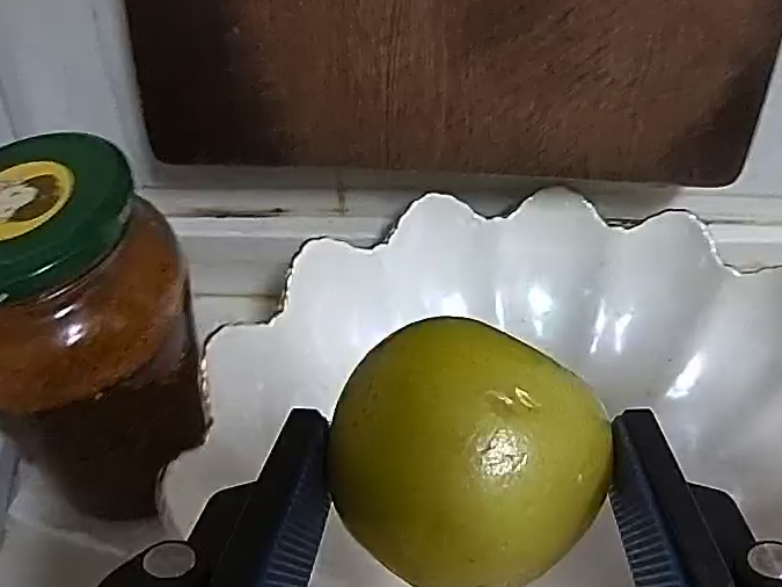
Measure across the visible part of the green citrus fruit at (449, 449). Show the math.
Physical size ≈ 4.4 cm
Edge pixels: (348, 377), (578, 541)
Size in the image = √((578 − 348)² + (541 − 377)²) = 282 px
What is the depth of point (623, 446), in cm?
10.6
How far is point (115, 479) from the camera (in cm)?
24.0
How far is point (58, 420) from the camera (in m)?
0.205
